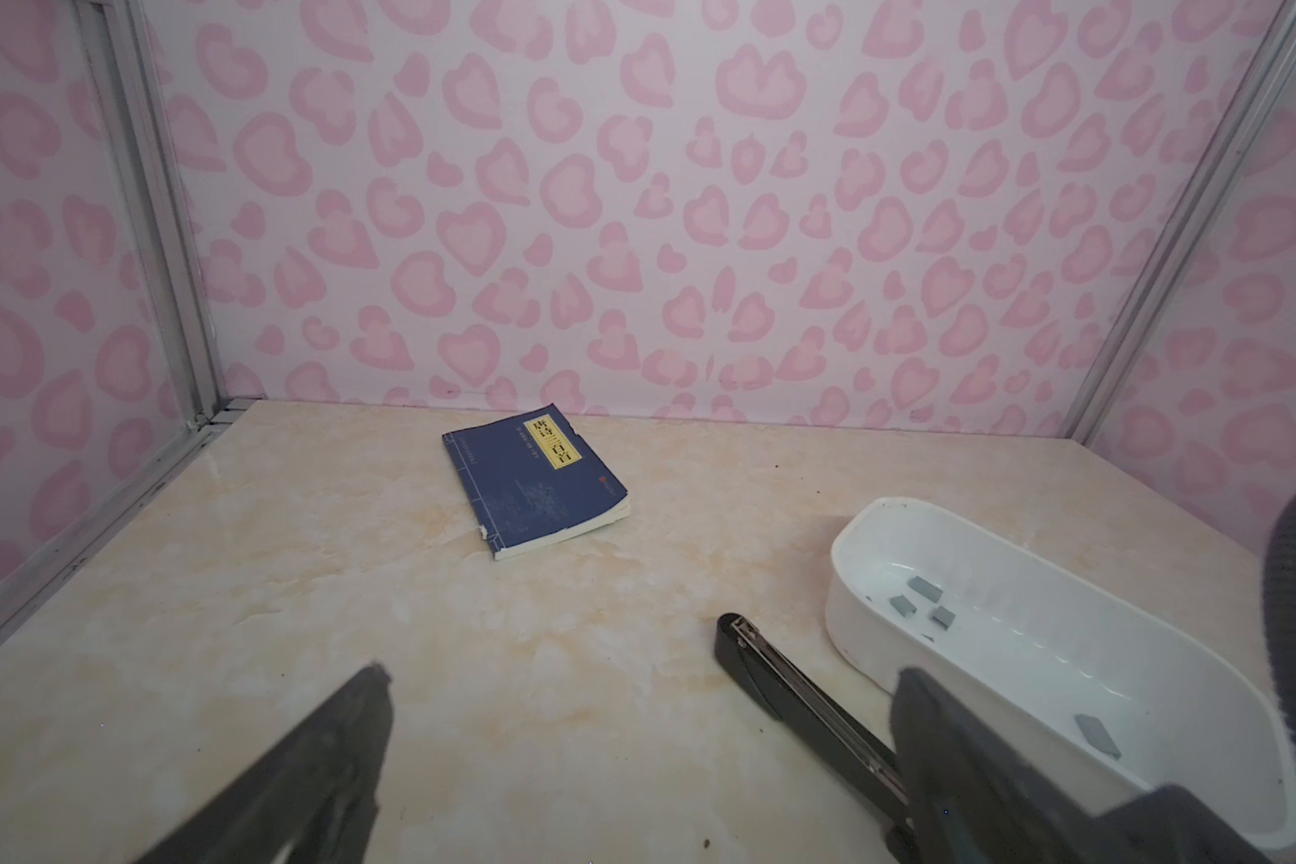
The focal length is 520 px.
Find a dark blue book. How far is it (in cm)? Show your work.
Location: (537, 483)
Edge pixels: (469, 501), (595, 452)
Apparent size = √((595 − 469)² + (501 − 452)²) = 135 px
Actual size ≈ 13.0 cm
Depth = focal length × actual size ÷ apparent size = 520 × 13.0 ÷ 135 = 50.1 cm
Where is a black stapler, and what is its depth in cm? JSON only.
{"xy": [796, 684], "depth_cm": 32.8}
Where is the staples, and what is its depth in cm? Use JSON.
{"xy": [944, 617], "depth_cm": 42.2}
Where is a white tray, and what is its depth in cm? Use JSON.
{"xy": [845, 580], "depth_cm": 36.0}
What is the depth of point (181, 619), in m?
0.34
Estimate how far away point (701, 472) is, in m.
0.57
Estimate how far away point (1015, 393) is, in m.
0.77
